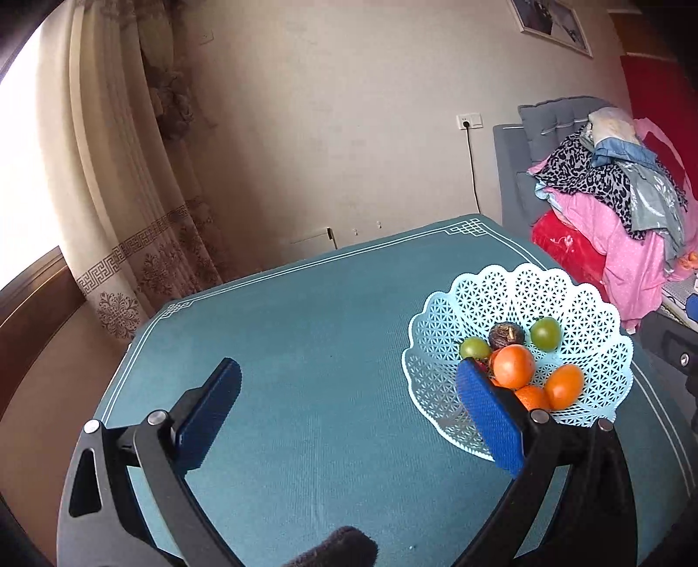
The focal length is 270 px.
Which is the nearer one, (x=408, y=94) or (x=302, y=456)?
(x=302, y=456)

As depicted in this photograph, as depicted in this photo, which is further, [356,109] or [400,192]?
[400,192]

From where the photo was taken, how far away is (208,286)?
1060mm

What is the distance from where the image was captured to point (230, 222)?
1.342 m

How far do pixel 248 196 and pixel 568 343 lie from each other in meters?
1.425

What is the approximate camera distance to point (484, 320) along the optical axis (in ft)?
0.874

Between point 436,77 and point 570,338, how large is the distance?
1.513m

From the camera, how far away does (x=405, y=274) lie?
41.0 centimetres

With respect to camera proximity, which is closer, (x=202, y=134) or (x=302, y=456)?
(x=302, y=456)

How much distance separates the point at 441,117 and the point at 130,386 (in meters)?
1.672

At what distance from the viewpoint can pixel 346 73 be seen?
104.4 cm

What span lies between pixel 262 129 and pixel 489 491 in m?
1.472

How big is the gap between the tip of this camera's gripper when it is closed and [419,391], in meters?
0.099

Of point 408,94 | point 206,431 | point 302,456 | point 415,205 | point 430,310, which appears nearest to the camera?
point 206,431

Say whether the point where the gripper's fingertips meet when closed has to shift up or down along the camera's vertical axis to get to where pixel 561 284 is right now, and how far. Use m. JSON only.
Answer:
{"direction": "up", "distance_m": 0.037}

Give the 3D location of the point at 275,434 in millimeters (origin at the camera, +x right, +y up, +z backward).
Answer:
(-71, -148, -232)

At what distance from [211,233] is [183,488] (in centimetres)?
142.9

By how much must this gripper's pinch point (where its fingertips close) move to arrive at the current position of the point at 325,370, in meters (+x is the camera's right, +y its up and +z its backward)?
(-0.022, -0.060, -0.160)

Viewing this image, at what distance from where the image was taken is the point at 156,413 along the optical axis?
0.211ft

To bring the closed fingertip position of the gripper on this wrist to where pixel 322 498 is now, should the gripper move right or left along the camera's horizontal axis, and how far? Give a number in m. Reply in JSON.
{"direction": "left", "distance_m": 0.019}

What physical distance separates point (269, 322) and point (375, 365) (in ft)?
0.618

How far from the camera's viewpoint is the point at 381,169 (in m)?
1.324

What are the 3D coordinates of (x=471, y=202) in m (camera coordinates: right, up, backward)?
(0.770, 0.518, -1.465)

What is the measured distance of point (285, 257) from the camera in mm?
1495

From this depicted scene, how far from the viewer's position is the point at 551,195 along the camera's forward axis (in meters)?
1.052

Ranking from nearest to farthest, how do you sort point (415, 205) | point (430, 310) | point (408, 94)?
point (430, 310), point (408, 94), point (415, 205)

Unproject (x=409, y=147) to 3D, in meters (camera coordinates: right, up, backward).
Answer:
(0.344, 0.747, -1.280)
